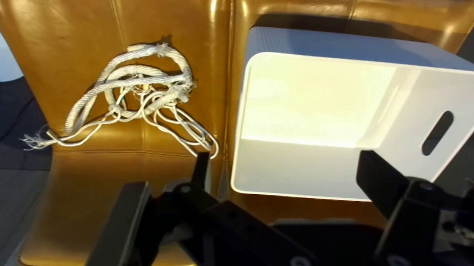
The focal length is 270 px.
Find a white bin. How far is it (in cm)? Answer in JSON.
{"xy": [346, 93], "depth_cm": 58.3}
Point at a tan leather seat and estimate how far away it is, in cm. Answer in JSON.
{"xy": [66, 35], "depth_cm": 51.9}
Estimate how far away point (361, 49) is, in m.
0.431
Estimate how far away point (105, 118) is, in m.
0.634
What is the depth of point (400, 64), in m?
0.389
